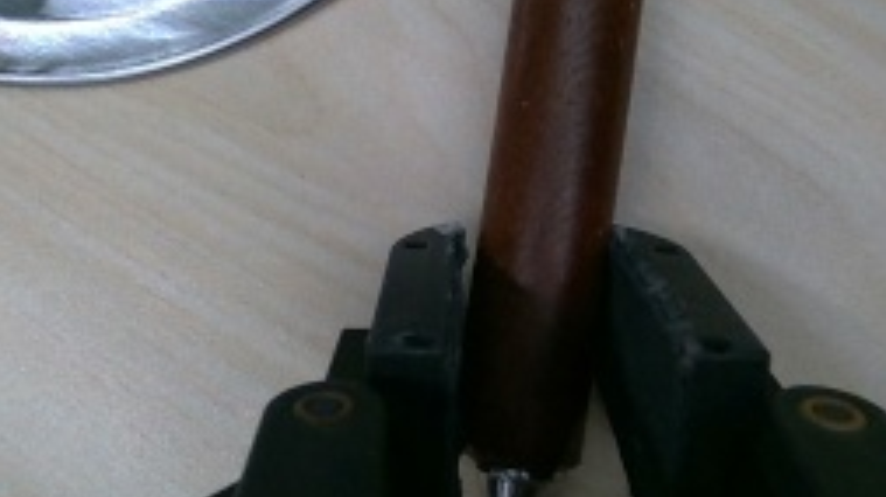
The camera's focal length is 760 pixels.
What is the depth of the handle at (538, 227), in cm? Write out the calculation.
True size ≈ 1.5 cm
Edges: (483, 220), (608, 236)
Size in the image = √((608 - 483)² + (236 - 220)²) = 126 px
Distance from the camera = focal length × true size / size in the image = 760 × 1.5 / 126 = 9.0 cm
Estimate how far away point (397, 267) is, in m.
0.08
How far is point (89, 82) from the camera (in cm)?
11.9
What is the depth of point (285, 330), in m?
0.12
